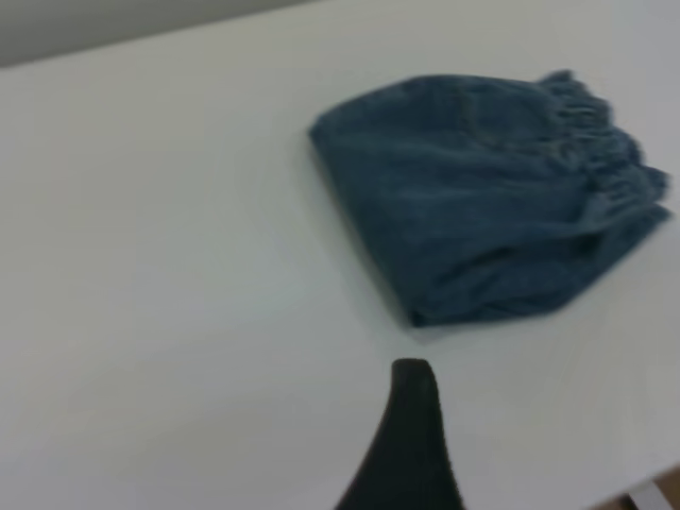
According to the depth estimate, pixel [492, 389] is 18.6 in from the camera.
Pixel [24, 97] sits 24.6 in from the camera.
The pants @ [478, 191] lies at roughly 20.3 in from the camera.
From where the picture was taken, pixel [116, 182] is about 22.4 in away.
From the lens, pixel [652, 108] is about 25.9 in away.
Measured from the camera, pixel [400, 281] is 19.0 in away.
